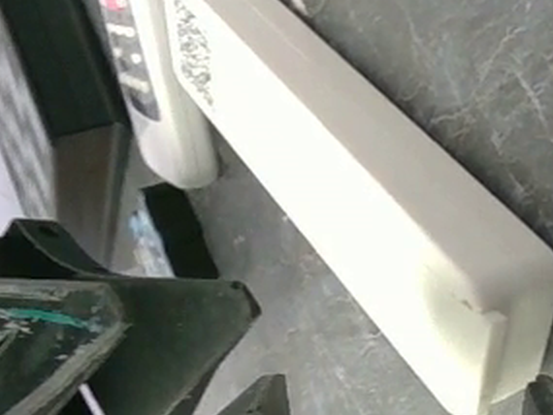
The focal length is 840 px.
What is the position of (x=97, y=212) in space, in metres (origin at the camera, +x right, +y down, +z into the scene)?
(-0.106, 0.005, 0.545)

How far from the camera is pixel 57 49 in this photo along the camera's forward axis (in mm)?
440

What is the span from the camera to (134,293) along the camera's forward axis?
0.907 feet

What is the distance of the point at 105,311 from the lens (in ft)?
0.71

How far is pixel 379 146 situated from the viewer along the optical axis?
16.9 cm

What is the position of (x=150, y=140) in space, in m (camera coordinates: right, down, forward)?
(-0.046, -0.025, 0.339)

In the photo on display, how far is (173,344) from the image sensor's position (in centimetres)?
26.8

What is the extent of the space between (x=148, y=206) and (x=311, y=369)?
0.12m

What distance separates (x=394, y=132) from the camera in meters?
0.17

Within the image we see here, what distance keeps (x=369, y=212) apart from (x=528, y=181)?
0.108ft

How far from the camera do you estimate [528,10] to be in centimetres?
13.7

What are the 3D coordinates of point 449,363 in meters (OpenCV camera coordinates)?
(0.033, 0.030, 0.155)

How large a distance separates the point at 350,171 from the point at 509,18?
0.04 metres

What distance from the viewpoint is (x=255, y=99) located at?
0.20 metres

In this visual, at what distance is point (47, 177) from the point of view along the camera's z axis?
493 mm
